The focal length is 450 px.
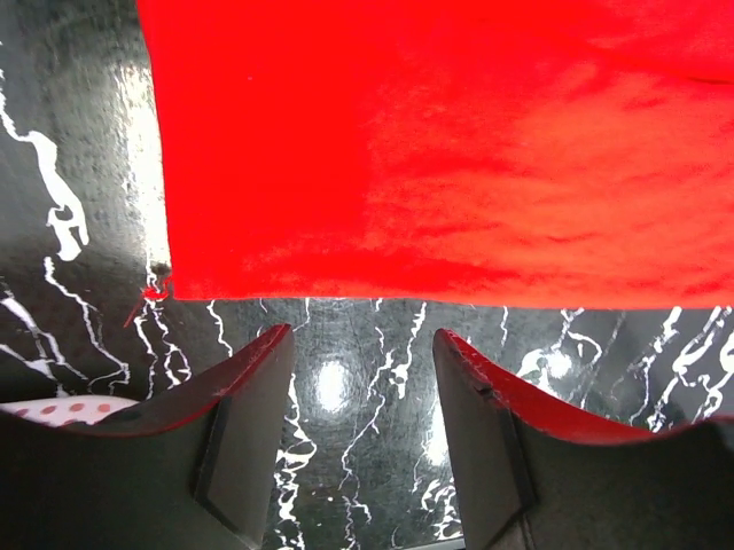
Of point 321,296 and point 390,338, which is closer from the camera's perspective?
point 321,296

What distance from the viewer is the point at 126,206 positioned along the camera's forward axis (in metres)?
0.181

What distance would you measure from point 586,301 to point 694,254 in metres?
0.069

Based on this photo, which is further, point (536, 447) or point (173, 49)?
point (173, 49)

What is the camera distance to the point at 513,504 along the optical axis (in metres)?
0.071

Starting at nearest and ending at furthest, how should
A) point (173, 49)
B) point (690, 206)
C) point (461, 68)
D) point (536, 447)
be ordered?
1. point (536, 447)
2. point (173, 49)
3. point (461, 68)
4. point (690, 206)

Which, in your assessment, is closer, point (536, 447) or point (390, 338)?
point (536, 447)

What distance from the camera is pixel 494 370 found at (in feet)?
0.342

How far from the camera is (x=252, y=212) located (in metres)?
0.189

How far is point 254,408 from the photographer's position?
0.332 feet

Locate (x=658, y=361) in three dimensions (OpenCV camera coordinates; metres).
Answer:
(0.207, 0.059, 0.316)

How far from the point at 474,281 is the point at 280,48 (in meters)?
0.140

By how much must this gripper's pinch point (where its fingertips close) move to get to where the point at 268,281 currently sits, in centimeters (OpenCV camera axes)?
(-4.4, -1.8, 5.7)

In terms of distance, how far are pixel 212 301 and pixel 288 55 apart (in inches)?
4.52

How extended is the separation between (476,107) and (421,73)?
0.093 feet

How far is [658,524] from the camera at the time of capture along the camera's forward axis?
0.041 m

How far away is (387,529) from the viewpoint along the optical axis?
34.9 centimetres

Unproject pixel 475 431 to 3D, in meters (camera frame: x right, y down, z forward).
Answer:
(0.023, 0.033, 0.096)

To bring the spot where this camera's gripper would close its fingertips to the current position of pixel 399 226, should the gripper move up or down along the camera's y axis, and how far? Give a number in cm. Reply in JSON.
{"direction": "up", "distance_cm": 4.4}

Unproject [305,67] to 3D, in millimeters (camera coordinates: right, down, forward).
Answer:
(-23, -79, 165)

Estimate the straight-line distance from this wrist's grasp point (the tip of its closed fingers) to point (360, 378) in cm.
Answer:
11.6

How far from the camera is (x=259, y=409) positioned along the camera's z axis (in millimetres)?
106

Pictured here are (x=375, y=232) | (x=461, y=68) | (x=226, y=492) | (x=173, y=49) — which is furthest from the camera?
(x=375, y=232)

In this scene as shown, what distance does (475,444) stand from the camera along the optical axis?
0.096 m

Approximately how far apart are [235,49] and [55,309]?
0.452 ft

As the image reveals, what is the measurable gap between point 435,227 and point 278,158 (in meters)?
0.079

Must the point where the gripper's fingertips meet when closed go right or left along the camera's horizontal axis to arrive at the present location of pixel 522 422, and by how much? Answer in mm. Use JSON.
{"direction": "right", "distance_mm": 27}
